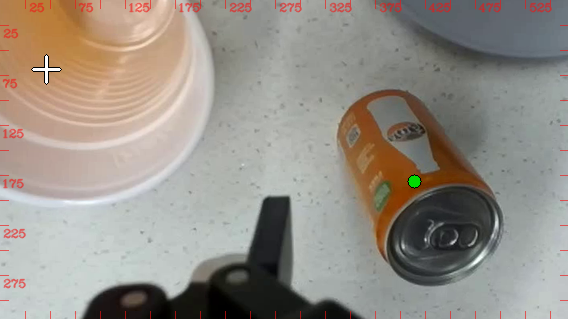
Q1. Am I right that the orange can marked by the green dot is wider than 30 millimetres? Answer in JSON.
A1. {"result": true}

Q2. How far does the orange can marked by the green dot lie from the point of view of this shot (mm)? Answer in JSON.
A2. {"result_mm": 248}

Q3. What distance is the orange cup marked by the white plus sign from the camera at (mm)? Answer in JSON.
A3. {"result_mm": 241}

